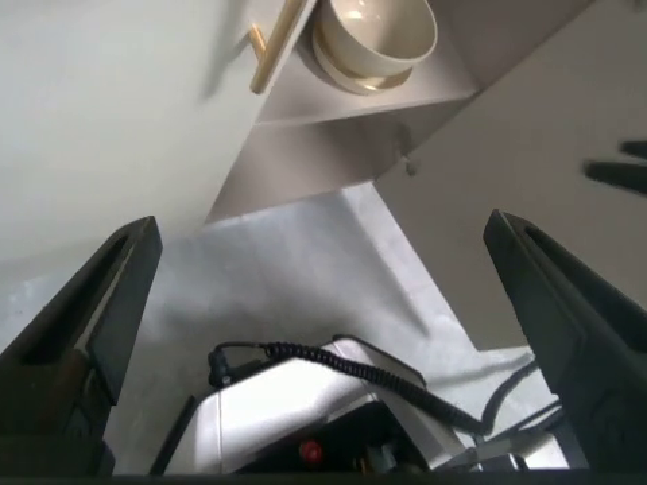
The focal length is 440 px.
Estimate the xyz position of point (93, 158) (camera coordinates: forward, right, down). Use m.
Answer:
(0.332, -0.180, -0.066)

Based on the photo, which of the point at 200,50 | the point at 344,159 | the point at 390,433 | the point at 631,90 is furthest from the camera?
the point at 344,159

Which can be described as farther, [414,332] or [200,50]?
[414,332]

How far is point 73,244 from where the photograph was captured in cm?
48.9

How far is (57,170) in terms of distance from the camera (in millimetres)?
324

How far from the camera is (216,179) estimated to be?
20.02 inches

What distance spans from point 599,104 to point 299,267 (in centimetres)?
55.2

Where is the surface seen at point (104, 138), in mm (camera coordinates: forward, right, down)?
(312, -161, -77)

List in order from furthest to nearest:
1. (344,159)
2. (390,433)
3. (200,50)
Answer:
1. (344,159)
2. (390,433)
3. (200,50)

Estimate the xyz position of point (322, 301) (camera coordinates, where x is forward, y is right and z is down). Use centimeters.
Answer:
(88.5, -0.2, 11.8)

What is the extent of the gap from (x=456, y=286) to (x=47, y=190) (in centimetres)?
68.5

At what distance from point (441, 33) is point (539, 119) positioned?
192 mm

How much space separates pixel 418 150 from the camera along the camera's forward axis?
75.5 centimetres

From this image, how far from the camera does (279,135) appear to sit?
794 millimetres

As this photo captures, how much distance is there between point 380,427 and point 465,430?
6.72 inches

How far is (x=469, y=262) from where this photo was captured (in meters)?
0.775

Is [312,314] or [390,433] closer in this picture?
[390,433]

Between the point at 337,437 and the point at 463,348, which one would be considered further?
the point at 463,348

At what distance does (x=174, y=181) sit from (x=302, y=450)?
37.7 cm

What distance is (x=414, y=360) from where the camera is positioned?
0.937m

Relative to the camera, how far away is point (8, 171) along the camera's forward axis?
0.966ft

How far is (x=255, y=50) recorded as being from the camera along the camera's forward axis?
0.961 ft

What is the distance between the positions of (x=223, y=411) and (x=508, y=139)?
0.528 m
